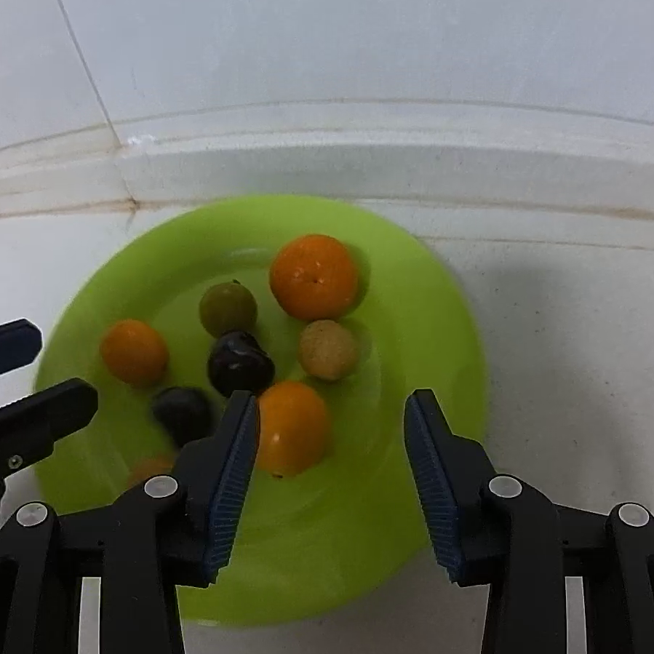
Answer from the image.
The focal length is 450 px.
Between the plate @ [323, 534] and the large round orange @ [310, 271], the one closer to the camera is the plate.
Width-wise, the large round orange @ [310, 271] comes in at 0.04 meters.
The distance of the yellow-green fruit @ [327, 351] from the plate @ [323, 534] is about 0.07 meters.
